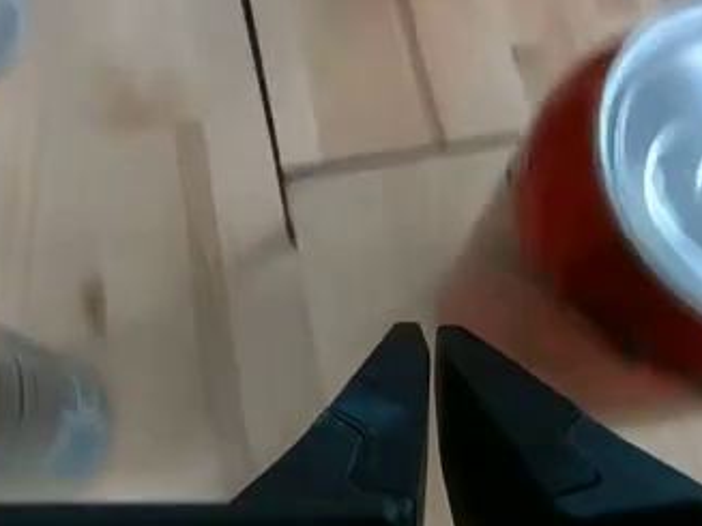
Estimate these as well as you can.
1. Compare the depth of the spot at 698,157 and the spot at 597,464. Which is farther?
The spot at 698,157.
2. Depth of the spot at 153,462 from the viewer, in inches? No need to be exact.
Approx. 9 inches.
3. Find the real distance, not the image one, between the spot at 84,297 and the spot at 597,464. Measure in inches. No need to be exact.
Approx. 9 inches.
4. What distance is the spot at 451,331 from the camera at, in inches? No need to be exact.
Approx. 4 inches.
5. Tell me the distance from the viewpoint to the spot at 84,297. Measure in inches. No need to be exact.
Approx. 10 inches.
